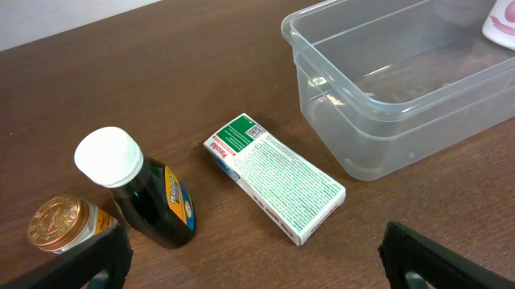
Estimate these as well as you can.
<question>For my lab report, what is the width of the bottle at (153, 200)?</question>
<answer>1.6 inches</answer>
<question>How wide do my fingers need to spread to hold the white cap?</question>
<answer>1.4 inches</answer>
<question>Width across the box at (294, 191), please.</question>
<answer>2.0 inches</answer>
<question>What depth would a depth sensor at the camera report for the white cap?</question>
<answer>5.4 inches</answer>
